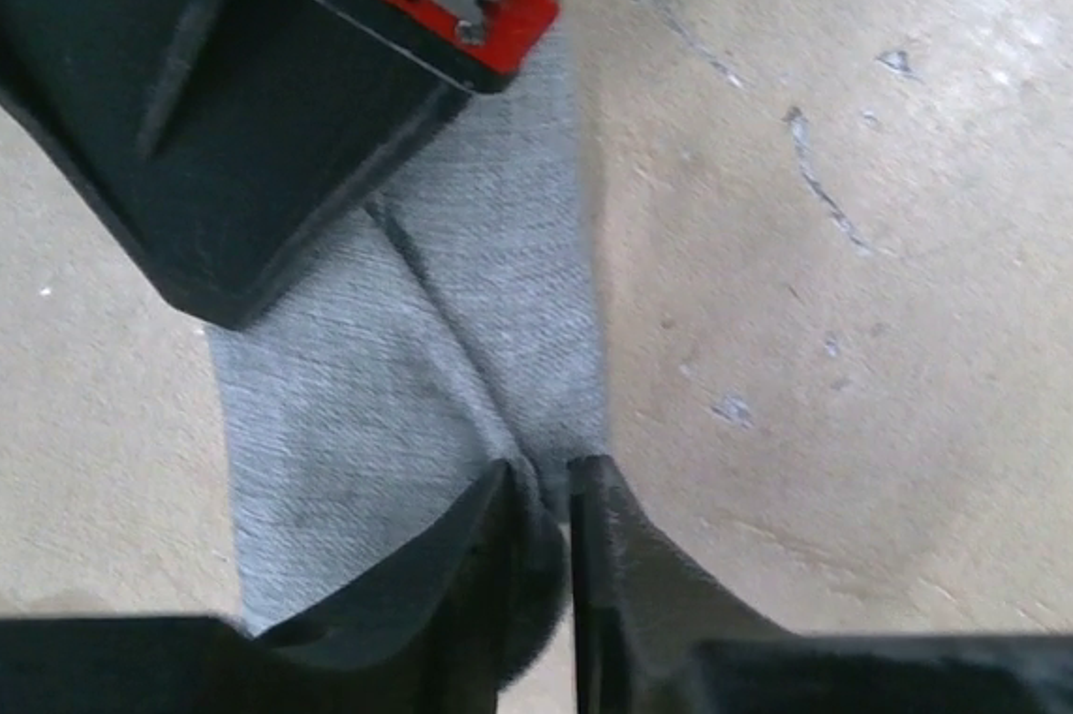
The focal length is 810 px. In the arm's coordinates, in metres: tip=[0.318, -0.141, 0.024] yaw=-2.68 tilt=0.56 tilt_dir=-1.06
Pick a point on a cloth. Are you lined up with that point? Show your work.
Cloth: at (416, 369)
Spot straight below the gripper: (557, 458)
Error right in the image ≈ -0.026 m
Error up in the image ≈ 0.018 m
Image right, in the arm's axes = (cos(yaw), sin(yaw)) = (cos(-2.68), sin(-2.68)) = (-0.895, -0.445)
Image up, in the arm's axes = (-sin(yaw), cos(yaw)) = (0.445, -0.895)
Move = error right × image right + error up × image up = -0.026 × (-0.895, -0.445) + 0.018 × (0.445, -0.895) = (0.031, -0.005) m
Target = tip + move = (0.318, -0.141) + (0.031, -0.005) = (0.349, -0.146) m
Distance to move = √(0.031² + (-0.005)²) = 0.031 m
Lined up (within 0.02 m)? 0.031 ≥ 0.02, so no
